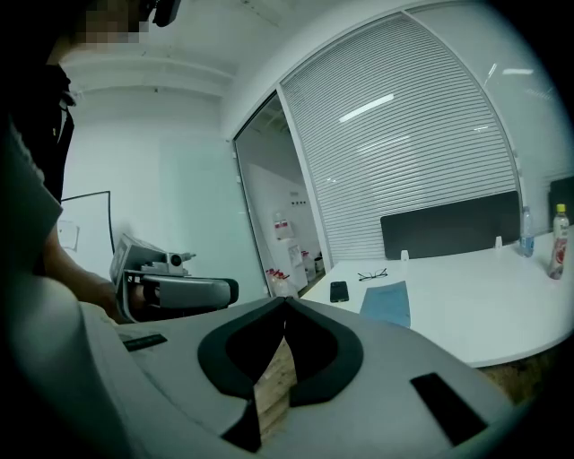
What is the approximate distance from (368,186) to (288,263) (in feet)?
4.936

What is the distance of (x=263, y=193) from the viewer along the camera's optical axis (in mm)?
2044

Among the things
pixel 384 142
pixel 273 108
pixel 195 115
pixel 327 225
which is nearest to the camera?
pixel 384 142

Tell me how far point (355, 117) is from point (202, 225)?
4.890ft

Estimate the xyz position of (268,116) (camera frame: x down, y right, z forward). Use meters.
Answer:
(-2.092, -0.357, 2.077)

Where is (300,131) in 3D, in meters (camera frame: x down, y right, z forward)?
(-0.731, 0.097, 0.886)

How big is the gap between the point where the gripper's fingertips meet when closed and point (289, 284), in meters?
1.590

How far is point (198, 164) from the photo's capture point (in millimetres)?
1215

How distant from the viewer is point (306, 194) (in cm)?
282.1

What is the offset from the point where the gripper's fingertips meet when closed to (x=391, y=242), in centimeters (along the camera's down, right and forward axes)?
(1.8, 54.6, 50.0)

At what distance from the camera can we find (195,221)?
3.750ft

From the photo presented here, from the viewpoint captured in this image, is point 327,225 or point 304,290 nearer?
point 327,225

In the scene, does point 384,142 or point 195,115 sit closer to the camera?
point 384,142

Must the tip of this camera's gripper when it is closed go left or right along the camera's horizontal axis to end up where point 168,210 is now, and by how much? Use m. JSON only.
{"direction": "left", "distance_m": 1.072}

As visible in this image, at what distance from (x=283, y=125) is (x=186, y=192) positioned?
2.485 metres

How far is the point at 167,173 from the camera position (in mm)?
995

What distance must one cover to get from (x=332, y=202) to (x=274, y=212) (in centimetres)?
131.9

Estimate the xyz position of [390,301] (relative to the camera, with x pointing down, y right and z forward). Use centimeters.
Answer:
(22.7, 31.9, 33.3)

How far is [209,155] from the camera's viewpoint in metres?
1.301

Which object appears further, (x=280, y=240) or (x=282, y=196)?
(x=282, y=196)

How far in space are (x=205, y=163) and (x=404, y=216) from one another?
1.761m

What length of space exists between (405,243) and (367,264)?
23.4cm

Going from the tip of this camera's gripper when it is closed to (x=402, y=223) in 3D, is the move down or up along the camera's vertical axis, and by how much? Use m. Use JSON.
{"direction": "up", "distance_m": 0.079}

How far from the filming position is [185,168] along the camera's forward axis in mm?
1117

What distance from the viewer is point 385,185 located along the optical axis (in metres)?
0.616

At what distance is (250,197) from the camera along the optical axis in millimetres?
1869

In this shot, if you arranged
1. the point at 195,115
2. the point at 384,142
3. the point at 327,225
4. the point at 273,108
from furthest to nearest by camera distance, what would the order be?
the point at 273,108 > the point at 195,115 > the point at 327,225 > the point at 384,142
